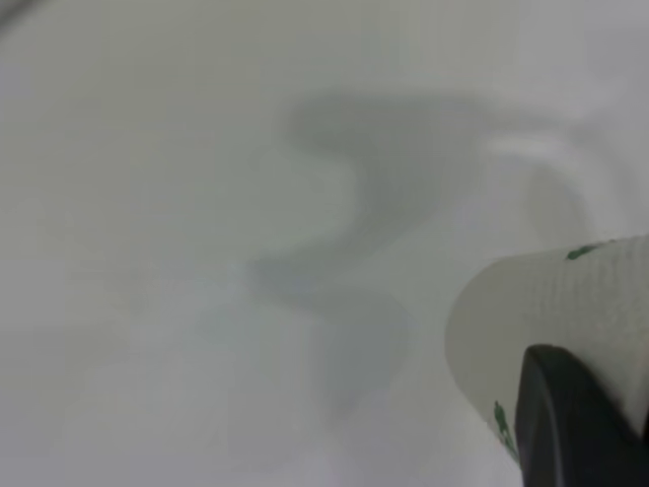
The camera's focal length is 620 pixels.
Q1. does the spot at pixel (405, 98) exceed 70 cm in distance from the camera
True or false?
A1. false

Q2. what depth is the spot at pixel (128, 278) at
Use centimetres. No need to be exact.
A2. ~34 cm

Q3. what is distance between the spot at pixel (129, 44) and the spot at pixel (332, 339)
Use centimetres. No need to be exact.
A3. ~19 cm

